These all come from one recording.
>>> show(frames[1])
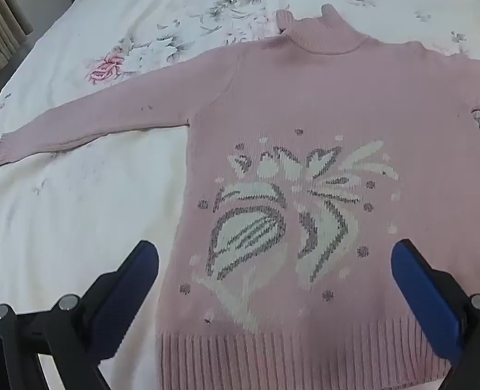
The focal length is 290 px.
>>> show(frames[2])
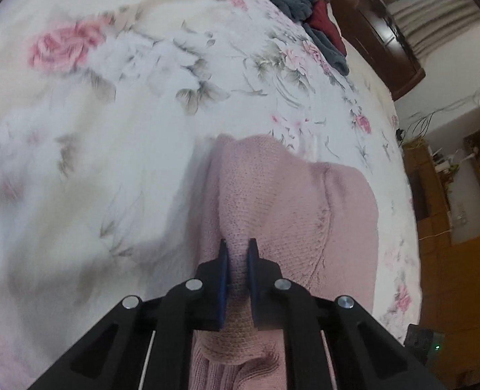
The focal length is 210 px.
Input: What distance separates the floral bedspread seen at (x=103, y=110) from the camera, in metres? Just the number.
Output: 0.121
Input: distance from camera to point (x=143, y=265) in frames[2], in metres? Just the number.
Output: 0.112
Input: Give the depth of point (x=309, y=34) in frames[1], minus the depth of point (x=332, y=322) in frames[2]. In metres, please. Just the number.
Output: 0.419
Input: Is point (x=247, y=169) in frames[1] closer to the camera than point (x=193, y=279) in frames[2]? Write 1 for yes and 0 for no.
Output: 0
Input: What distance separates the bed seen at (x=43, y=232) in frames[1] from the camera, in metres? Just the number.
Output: 0.349
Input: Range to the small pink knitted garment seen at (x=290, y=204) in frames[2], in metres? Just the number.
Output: 0.150
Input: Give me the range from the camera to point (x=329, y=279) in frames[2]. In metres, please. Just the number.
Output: 0.141
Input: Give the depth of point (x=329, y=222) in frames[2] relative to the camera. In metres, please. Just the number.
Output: 0.161
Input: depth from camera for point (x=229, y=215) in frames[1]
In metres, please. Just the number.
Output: 0.328
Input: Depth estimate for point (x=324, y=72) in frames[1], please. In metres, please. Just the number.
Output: 0.426
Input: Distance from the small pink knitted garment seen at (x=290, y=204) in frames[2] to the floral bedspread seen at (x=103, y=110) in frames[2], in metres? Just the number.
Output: 0.161
